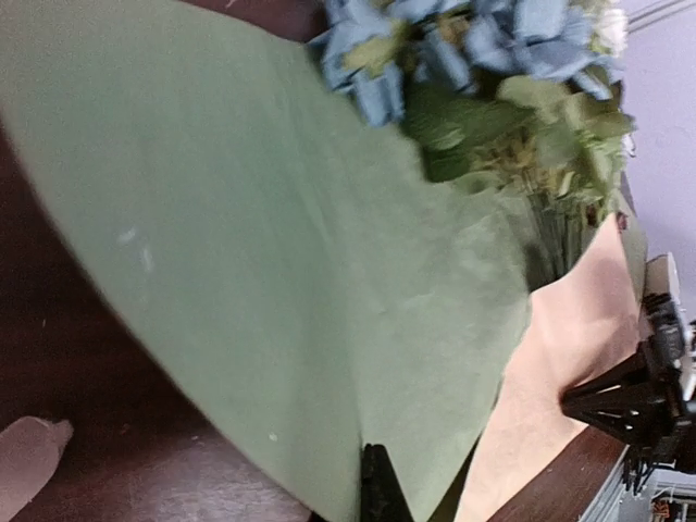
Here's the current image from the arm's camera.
[request] Could you estimate how far point (434, 129) is from the camera?
[reply] Judging by eye, point (434, 129) is 0.190 m from the camera.
[request] Point (571, 464) and the green sheet at (272, 250): which is further from the camera?
[reply] Of the two, point (571, 464) and the green sheet at (272, 250), the farther is point (571, 464).
[request] Estimate how far the blue flowers at (457, 44) lies from the green sheet at (272, 250) in the physical scene.
[reply] The green sheet at (272, 250) and the blue flowers at (457, 44) sit about 0.136 m from each other.
